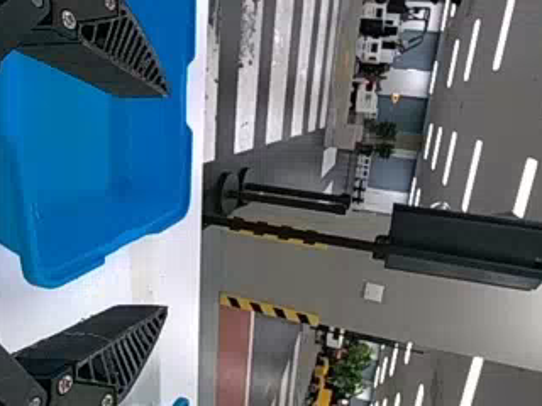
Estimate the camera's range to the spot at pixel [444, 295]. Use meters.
Maybe 2.40 meters.
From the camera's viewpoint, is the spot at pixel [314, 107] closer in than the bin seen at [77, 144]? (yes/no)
no
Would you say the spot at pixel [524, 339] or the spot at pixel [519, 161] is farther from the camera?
the spot at pixel [519, 161]
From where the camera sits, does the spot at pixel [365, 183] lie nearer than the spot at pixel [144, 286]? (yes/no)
no
